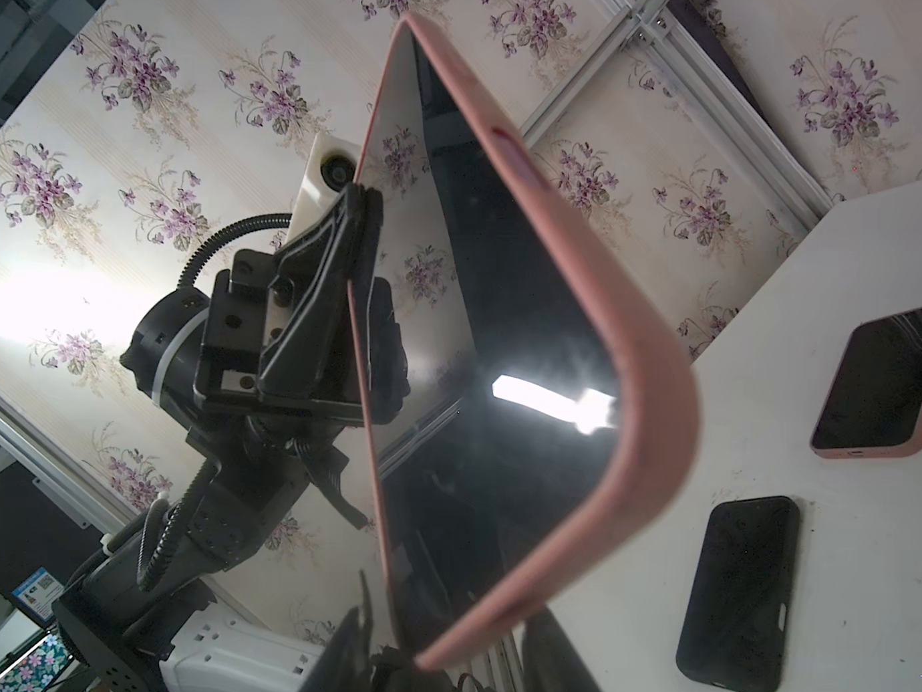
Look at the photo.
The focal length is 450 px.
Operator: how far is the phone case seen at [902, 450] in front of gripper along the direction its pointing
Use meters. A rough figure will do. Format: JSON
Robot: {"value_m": 0.21}
